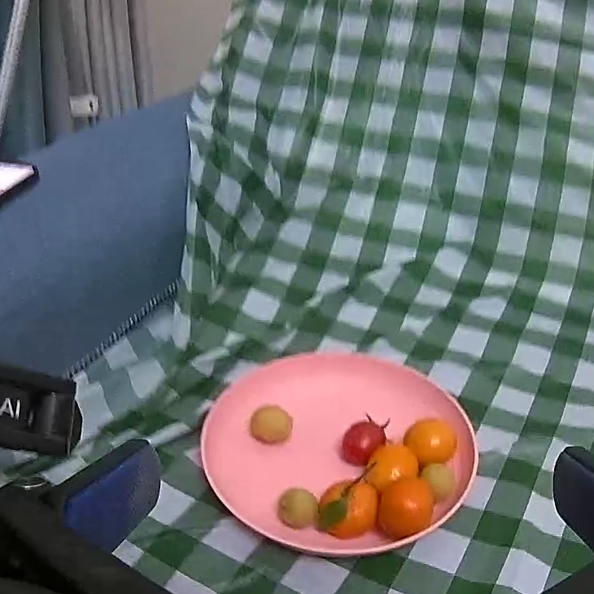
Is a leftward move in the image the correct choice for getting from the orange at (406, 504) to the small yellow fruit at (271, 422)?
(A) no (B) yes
B
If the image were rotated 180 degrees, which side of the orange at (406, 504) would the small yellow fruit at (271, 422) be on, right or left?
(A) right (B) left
A
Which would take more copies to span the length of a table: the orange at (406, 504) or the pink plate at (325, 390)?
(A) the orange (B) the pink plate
A
